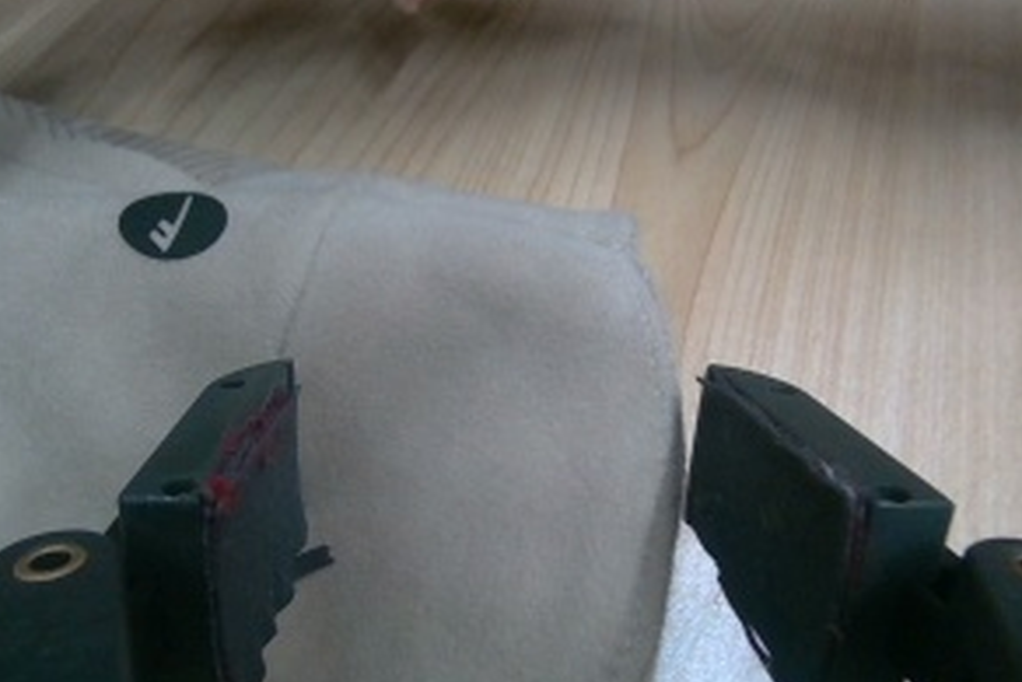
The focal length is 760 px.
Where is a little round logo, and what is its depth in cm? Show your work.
Pixel: (166, 229)
Edges: (120, 227), (222, 227)
Size in pixels = 222 - 120 = 102 px
Actual size: about 1.6 cm
Depth = focal length * actual size / size in pixels = 760 * 1.6 / 102 = 11.9 cm
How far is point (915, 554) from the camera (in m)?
0.063
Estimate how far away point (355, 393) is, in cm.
10.3
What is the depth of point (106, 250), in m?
0.116
